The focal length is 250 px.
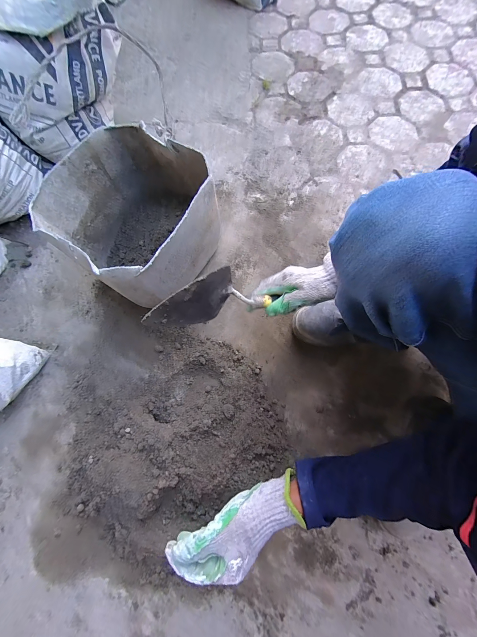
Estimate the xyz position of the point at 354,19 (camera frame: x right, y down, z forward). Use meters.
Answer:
(0.414, -1.061, 0.880)

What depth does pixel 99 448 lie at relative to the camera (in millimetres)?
500

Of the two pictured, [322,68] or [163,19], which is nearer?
[322,68]

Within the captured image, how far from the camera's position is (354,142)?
28.88 inches

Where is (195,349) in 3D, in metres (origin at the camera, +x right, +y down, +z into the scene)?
(-0.097, 0.072, 0.568)

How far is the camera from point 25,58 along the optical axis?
0.51 meters

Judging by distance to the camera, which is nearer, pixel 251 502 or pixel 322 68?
pixel 251 502

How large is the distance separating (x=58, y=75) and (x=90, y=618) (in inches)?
42.93

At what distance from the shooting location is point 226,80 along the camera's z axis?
0.82 m

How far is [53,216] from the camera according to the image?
488mm

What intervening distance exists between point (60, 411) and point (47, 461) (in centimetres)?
10.0

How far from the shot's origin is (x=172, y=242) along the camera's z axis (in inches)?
16.36

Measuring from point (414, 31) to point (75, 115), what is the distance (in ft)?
3.75

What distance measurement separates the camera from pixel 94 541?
486 millimetres

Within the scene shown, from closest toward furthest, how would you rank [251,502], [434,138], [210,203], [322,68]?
[251,502] < [210,203] < [434,138] < [322,68]

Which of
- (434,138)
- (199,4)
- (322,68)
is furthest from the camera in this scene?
(199,4)

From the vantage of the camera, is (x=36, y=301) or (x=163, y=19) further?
(x=163, y=19)

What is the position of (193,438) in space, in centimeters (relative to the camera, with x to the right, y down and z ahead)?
(-9.0, 24.3, 49.9)

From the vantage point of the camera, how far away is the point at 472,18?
864mm

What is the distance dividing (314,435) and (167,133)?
67.5 cm

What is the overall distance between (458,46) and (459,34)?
2.58 inches

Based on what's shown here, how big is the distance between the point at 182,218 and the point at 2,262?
22.10 inches

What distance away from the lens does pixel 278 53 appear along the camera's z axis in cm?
84.2
